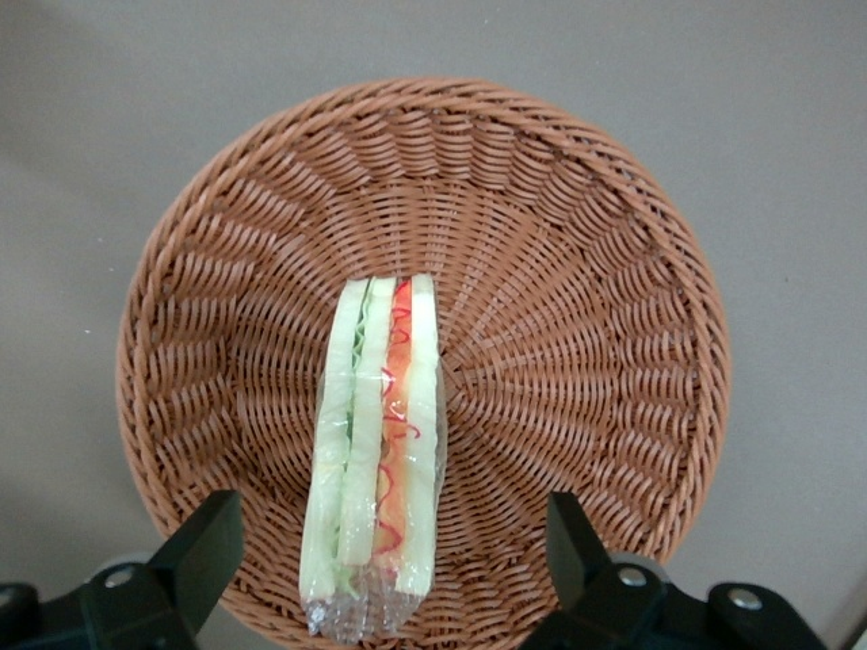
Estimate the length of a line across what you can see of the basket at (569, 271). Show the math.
Real size ≈ 28.9 cm
Edge pixels: (118, 364), (729, 364)
Apparent size = 729 − 118 = 611 px
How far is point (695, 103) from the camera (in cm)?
29.1
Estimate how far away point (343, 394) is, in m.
0.22
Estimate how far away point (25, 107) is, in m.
0.28
